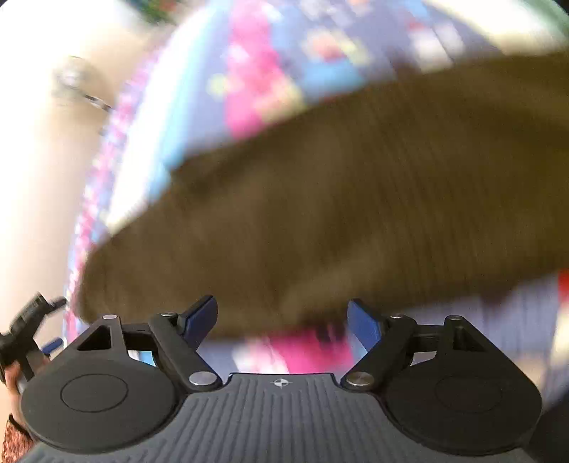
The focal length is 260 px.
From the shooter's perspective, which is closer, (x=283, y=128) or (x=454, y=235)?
(x=454, y=235)

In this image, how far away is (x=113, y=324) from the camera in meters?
0.078

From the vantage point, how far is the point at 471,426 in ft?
0.108

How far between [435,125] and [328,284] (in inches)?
6.69

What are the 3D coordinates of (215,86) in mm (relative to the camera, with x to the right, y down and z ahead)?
(-139, -316, 476)

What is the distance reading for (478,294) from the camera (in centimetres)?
15.3

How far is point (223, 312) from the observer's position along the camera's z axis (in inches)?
10.38

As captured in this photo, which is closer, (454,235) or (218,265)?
(454,235)

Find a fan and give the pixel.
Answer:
[74,78]

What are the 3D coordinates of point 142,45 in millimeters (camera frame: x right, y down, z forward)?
(-1109, -1529, 1477)

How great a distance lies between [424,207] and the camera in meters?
0.187

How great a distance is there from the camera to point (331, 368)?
0.202 meters

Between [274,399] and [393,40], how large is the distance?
41.5cm

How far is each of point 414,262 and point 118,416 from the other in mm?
196

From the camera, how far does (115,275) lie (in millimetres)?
363

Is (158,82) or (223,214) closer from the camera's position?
(223,214)

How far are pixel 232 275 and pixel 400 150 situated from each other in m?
0.202

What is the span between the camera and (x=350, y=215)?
0.218 meters
